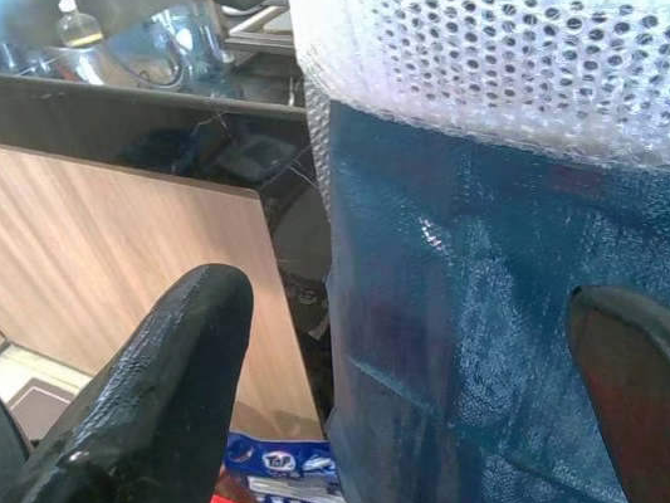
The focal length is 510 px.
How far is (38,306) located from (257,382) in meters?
0.45

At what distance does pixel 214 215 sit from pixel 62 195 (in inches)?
11.02

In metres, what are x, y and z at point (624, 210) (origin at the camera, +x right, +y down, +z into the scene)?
(0.122, -0.017, 0.205)

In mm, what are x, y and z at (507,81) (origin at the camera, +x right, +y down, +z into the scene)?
(67, -66, 190)

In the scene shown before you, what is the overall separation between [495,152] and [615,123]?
51mm

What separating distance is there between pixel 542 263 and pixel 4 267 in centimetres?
94.8

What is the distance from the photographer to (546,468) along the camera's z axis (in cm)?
30.3

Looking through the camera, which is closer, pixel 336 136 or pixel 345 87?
pixel 345 87

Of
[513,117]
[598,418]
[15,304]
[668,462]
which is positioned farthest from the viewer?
[15,304]

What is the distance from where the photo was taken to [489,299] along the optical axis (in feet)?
0.89

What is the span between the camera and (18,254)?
0.87 m

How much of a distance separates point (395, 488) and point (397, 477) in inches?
0.76

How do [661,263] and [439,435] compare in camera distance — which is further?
[439,435]

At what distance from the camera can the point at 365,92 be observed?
9.34 inches

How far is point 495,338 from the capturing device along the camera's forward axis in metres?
0.28

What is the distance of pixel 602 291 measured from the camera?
0.298 ft

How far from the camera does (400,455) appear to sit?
0.40 meters

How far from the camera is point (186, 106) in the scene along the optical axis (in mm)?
466

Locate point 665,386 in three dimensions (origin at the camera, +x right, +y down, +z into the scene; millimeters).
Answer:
(47, 19, 68)

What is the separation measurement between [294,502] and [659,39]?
0.78 m

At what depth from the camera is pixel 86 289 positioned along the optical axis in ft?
2.78

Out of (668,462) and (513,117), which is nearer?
(668,462)

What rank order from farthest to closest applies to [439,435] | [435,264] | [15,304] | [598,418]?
[15,304] → [439,435] → [435,264] → [598,418]
